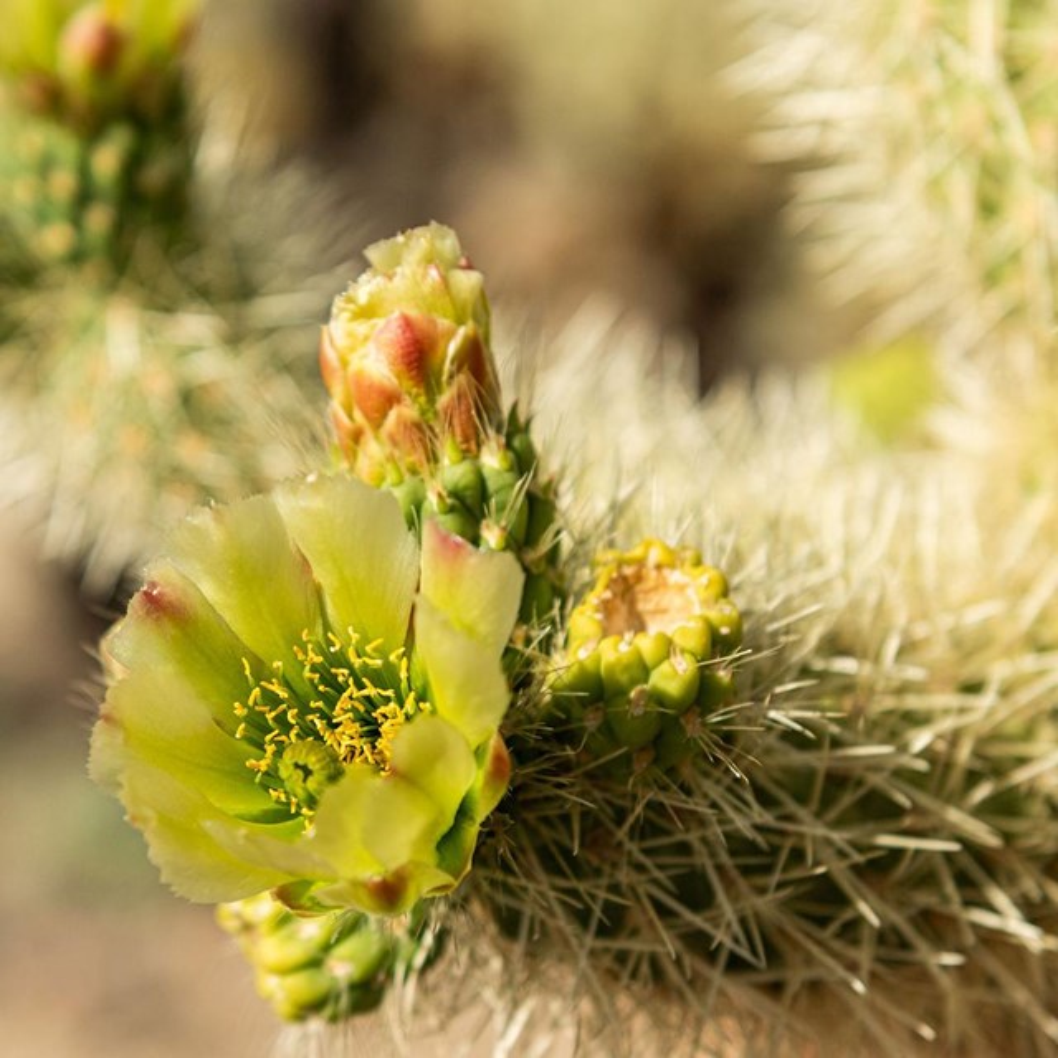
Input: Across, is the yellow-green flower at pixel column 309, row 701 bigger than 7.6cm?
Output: no
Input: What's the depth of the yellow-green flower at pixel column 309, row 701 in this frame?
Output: Maybe 20.6cm.
